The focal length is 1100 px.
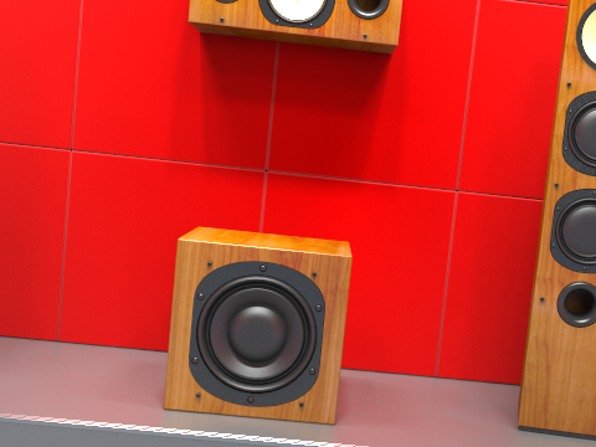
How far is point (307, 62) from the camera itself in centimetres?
286

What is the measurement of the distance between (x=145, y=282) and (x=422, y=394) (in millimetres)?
783

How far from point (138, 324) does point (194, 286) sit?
68cm

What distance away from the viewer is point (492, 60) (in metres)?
2.84

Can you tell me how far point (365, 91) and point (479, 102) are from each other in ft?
0.98

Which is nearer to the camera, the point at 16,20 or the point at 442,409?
the point at 442,409

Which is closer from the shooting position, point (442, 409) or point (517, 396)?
point (442, 409)

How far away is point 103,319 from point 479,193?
1.04 m

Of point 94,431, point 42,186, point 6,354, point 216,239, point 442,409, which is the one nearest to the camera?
point 94,431

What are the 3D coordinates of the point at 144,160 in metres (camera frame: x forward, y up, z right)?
(2.89, 0.16, -0.39)

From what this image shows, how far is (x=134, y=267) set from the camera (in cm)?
291

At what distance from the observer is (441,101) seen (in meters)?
2.85

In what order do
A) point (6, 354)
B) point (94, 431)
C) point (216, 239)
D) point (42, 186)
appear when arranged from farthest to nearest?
point (42, 186) > point (6, 354) > point (216, 239) > point (94, 431)

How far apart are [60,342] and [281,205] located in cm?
68

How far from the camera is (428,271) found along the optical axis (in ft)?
9.46

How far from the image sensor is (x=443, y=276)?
2883mm

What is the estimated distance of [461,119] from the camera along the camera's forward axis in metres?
2.85

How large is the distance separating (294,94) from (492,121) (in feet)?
1.69

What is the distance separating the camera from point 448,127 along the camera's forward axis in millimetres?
2857

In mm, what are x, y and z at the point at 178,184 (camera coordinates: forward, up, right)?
(2886, 99, -307)

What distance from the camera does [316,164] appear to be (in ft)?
9.42

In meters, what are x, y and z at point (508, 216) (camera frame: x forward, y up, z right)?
(2.87, 0.02, 0.55)
